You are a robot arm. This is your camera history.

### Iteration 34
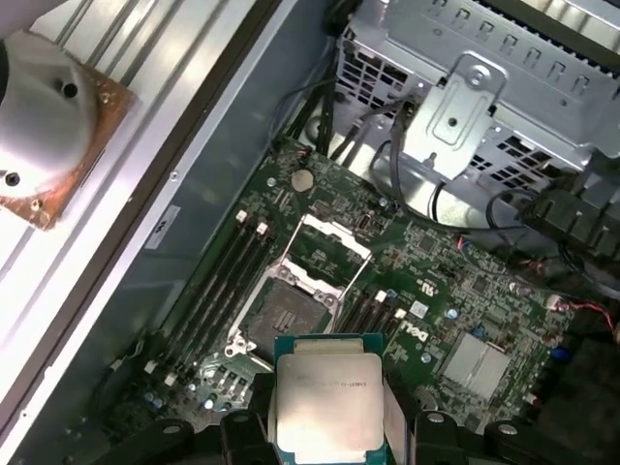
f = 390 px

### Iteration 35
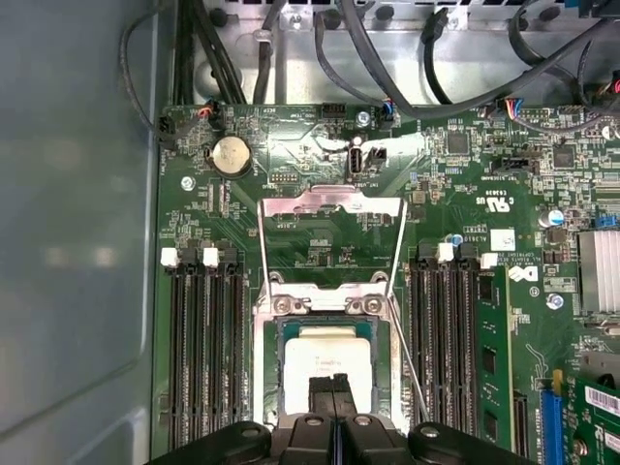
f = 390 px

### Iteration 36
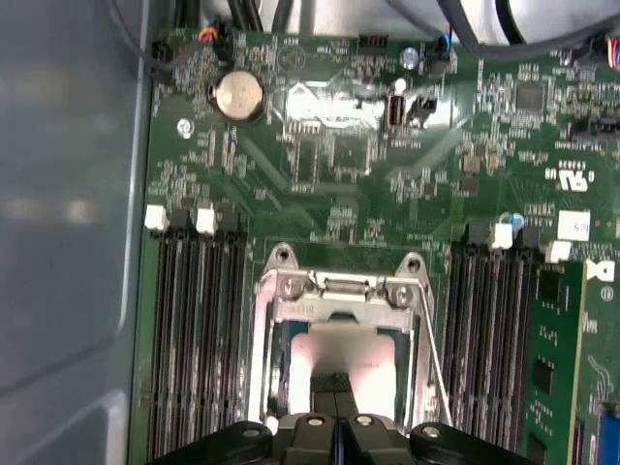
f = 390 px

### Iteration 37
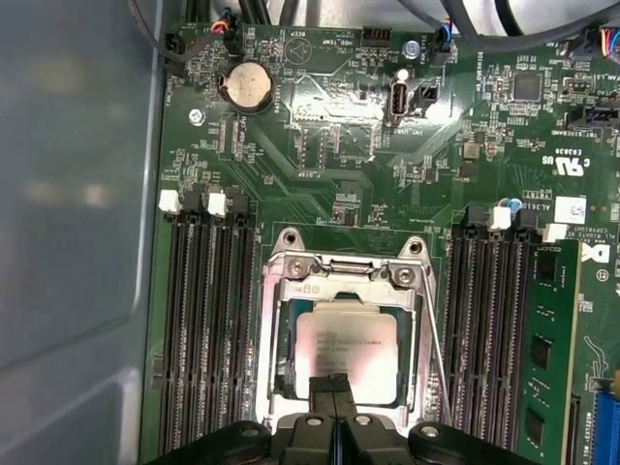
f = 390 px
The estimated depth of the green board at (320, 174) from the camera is 173 mm.
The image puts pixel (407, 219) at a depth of 170 mm.
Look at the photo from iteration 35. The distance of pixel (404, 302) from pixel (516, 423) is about 79 mm.
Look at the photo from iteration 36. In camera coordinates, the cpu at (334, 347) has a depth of 156 mm.
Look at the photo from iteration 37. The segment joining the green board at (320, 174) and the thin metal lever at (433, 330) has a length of 85 mm.
